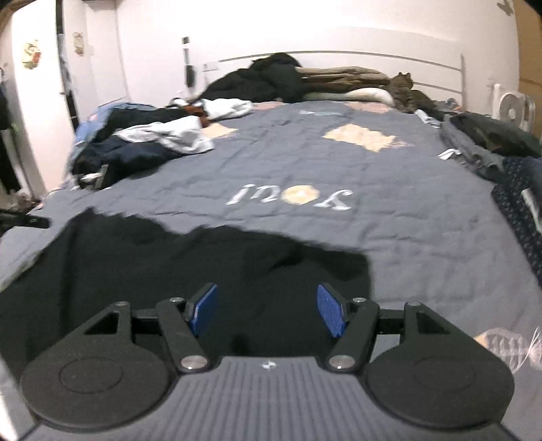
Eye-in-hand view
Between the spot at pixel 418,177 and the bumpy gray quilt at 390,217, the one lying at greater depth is the spot at pixel 418,177.
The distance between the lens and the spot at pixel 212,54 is 153.5 centimeters.
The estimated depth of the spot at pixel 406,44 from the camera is 107.6 centimeters.
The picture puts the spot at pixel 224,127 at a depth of 85.1 centimeters.
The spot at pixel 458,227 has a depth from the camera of 29.8 centimeters.
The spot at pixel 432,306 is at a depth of 21.1 centimeters.
